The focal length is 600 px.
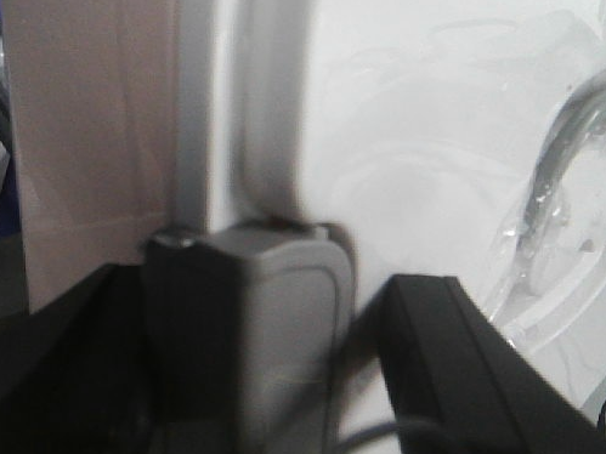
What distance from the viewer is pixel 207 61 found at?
8.4 cm

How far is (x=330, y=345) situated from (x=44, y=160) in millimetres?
63

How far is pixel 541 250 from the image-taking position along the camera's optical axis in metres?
0.177

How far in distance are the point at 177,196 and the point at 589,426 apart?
63mm

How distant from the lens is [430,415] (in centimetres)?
7.9

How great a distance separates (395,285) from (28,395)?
62 millimetres

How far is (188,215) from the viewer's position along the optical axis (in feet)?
0.309

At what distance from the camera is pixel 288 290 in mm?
90

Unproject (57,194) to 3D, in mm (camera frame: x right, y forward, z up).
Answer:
(-47, 114, 6)

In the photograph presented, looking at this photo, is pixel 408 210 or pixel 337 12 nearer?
pixel 337 12

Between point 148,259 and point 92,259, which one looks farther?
point 92,259

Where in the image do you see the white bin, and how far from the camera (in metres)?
(428, 101), 0.112 metres

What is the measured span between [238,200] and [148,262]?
0.017 meters

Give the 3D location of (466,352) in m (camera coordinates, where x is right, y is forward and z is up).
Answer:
(0.023, 0.088, -0.018)

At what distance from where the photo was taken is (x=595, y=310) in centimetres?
23.9

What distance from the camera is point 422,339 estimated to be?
0.091 meters

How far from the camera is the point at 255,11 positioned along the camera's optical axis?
0.275 feet

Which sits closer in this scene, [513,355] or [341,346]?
[513,355]
